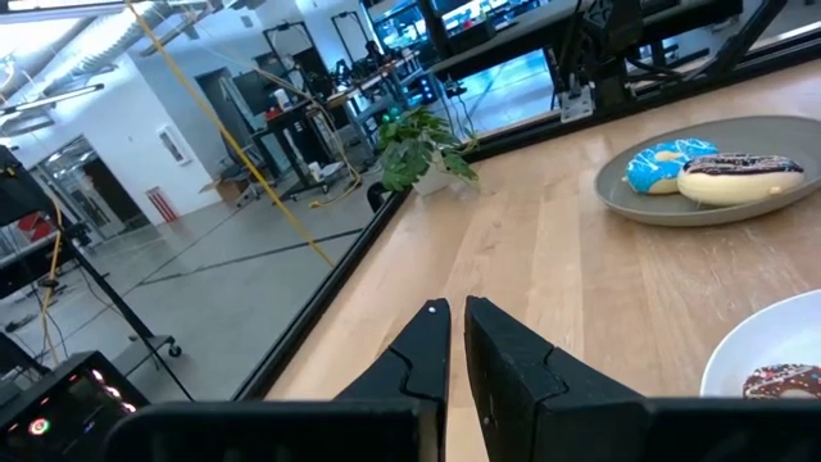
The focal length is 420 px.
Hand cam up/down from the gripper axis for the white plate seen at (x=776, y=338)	Down.
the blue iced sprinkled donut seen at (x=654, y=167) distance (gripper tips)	38.3 centimetres.
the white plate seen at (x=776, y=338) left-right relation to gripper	Right.
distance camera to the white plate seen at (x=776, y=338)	23.2 centimetres.
